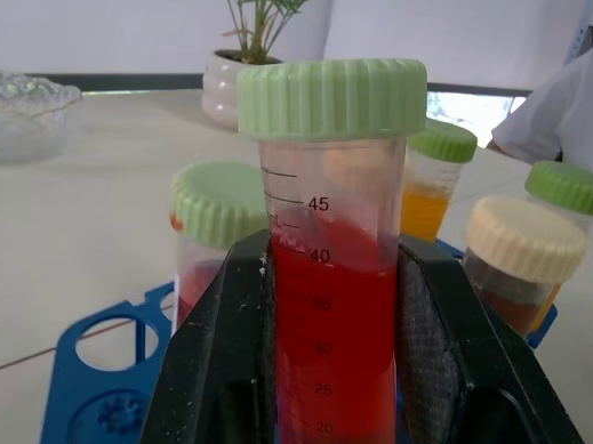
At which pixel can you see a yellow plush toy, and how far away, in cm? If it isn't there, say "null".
null

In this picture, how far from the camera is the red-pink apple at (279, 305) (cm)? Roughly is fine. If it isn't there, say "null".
null

